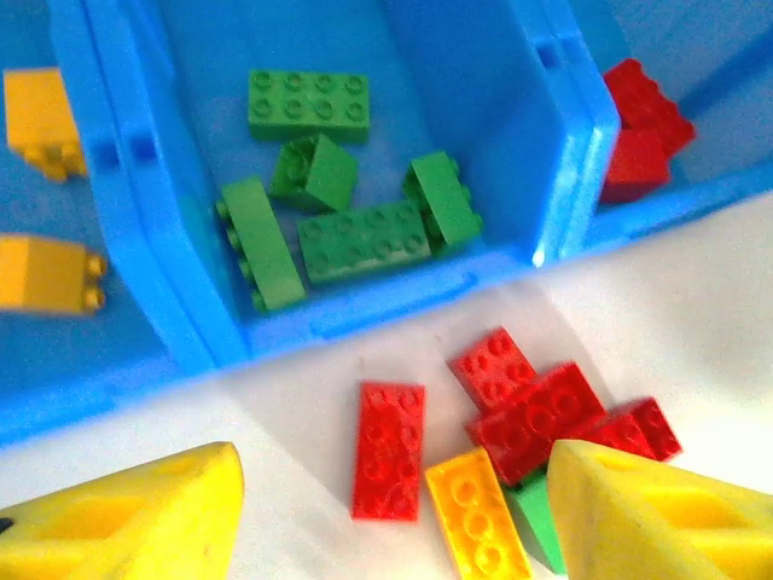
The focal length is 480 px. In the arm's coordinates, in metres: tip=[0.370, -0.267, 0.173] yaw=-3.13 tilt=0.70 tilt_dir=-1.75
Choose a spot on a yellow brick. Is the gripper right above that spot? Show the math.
Yellow brick: at (476, 522)
Going straight down, the gripper lands at: (346, 429)
Offset right in the image ≈ 0.061 m
Offset up in the image ≈ -0.043 m
Image right, in the arm's axes = (cos(yaw), sin(yaw)) = (cos(-3.13), sin(-3.13)) = (-1.000, -0.012)
Image up, in the arm's axes = (-sin(yaw), cos(yaw)) = (0.012, -1.000)
Move = offset right × image right + offset up × image up = 0.061 × (-1.000, -0.012) + (-0.043) × (0.012, -1.000) = (-0.062, 0.042) m
New position = tip + move = (0.370, -0.267) + (-0.062, 0.042) = (0.308, -0.225) m
Distance to move = √((-0.062)² + 0.042²) = 0.075 m
Lined up (within 0.02 m)? 0.075 ≥ 0.02, so no
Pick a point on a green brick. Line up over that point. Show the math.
Green brick: at (294, 103)
Going straight down, the gripper lands at: (346, 429)
Offset right in the image ≈ -0.031 m
Offset up in the image ≈ 0.165 m
Image right, in the arm's axes = (cos(yaw), sin(yaw)) = (cos(-3.13), sin(-3.13)) = (-1.000, -0.012)
Image up, in the arm's axes = (-sin(yaw), cos(yaw)) = (0.012, -1.000)
Move = offset right × image right + offset up × image up = -0.031 × (-1.000, -0.012) + 0.165 × (0.012, -1.000) = (0.033, -0.165) m
New position = tip + move = (0.370, -0.267) + (0.033, -0.165) = (0.403, -0.432) m
Distance to move = √(0.033² + (-0.165)²) = 0.168 m
Lined up before moving (within 0.02 m)? 0.168 ≥ 0.02, so no
